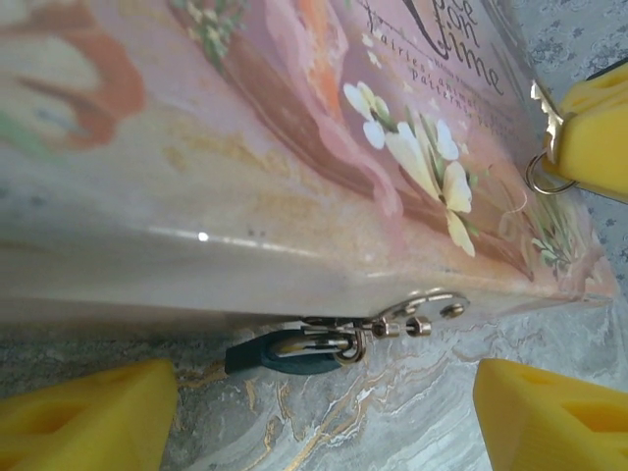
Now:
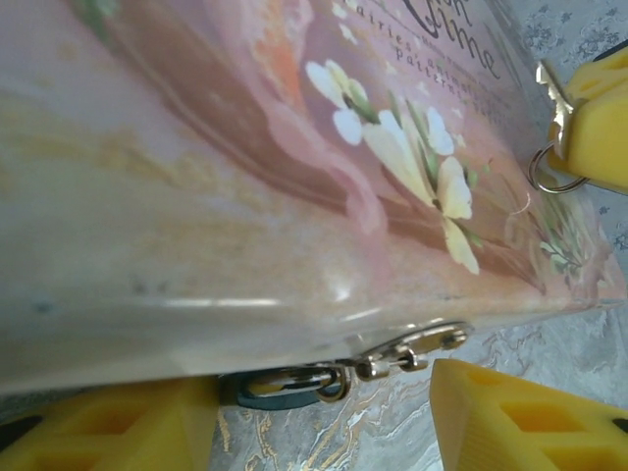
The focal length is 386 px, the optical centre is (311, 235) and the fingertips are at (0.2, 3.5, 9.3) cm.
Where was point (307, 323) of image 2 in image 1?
[346, 273]
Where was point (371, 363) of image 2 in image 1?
[385, 324]
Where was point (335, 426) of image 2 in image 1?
[345, 399]
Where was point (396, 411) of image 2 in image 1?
[401, 392]
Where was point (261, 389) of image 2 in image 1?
[284, 350]
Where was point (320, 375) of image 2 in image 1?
[338, 340]
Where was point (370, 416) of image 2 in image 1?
[377, 394]
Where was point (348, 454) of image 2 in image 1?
[357, 425]
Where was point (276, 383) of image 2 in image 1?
[298, 344]
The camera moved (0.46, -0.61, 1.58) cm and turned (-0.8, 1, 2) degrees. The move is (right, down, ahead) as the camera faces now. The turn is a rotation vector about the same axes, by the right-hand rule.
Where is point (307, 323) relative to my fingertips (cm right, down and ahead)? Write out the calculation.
In image 1: (346, 273)
Lens distortion: small
Corrected for the turn = (346, 273) rotated by (0.8, -1, -2) degrees = (340, 266)
Disparity in y = 266 - 323 = -57 px
Pixels from centre = 266 - 235 = 31 px
Depth = (focal length · move down - pixels from centre · move ahead) / disparity = (386 · (-0.61) - 31 · 1.58) / (-57) = (-235.46 - 48.98) / (-57) = -284.44 / (-57) = 5.0 cm
Right of the camera = (x - centre x) · depth / focal length = (307 - 311) · 5.0 / 386 = -0.1 cm
Down from the camera = (y - centre y) · depth / focal length = (323 - 235) · 5.0 / 386 = 1.1 cm
From the fingertips = (right, down, depth) - fingertips = (-0.1, 1.1, 5.0) - (0.2, 3.5, 9.3) = (-0.3, -2.4, -4.3) cm
Between the fingers? no
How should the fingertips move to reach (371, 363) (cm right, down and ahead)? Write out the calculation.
In image 1: (385, 324)
Lens distortion: small
Corrected for the turn = (385, 324) rotated by (0.8, -1, -2) degrees = (381, 316)
Disparity in y = 316 - 363 = -47 px
Pixels from centre = 316 - 235 = 81 px
Depth = (focal length · move down - pixels from centre · move ahead) / disparity = (386 · (-0.61) - 81 · 1.58) / (-47) = (-235.46 - 127.98) / (-47) = -363.44 / (-47) = 7.7 cm
Right of the camera = (x - centre x) · depth / focal length = (371 - 311) · 7.7 / 386 = 1.2 cm
Down from the camera = (y - centre y) · depth / focal length = (363 - 235) · 7.7 / 386 = 2.6 cm
From the fingertips = (right, down, depth) - fingertips = (1.2, 2.6, 7.7) - (0.2, 3.5, 9.3) = (1.0, -0.9, -1.6) cm
Between the fingers? maybe
